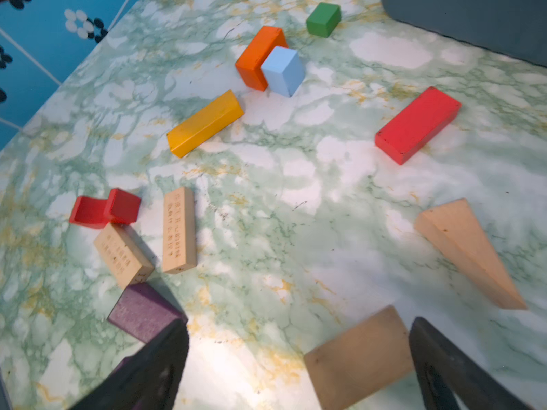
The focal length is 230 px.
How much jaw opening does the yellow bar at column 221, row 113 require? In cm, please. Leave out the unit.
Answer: 3.1
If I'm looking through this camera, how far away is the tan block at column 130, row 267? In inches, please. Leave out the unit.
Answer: 8.4
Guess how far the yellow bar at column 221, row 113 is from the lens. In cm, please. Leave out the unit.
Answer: 25.2
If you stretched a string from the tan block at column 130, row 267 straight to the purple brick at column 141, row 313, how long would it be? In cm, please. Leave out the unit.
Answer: 4.7
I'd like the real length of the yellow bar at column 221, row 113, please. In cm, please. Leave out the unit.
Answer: 8.9
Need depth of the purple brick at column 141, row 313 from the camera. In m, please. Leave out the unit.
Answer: 0.187
